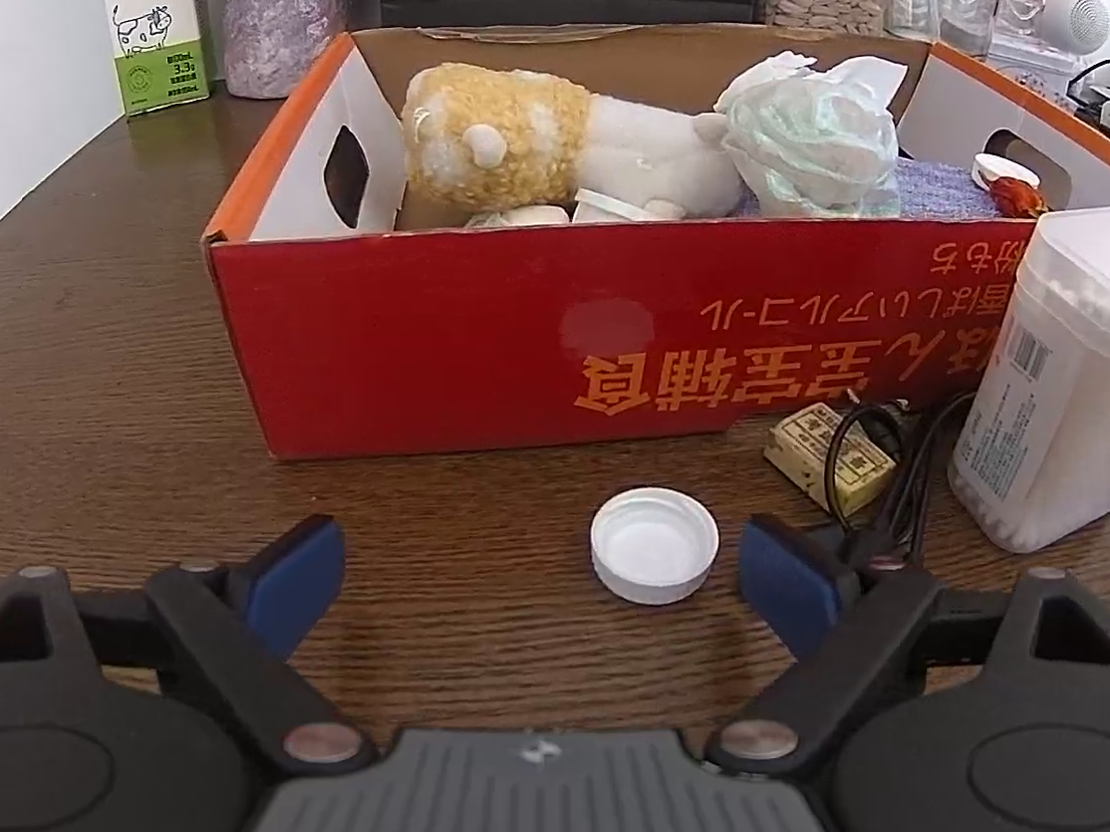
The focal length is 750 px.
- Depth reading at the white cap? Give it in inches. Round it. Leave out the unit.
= 7
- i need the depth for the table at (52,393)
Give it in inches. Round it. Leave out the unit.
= 9
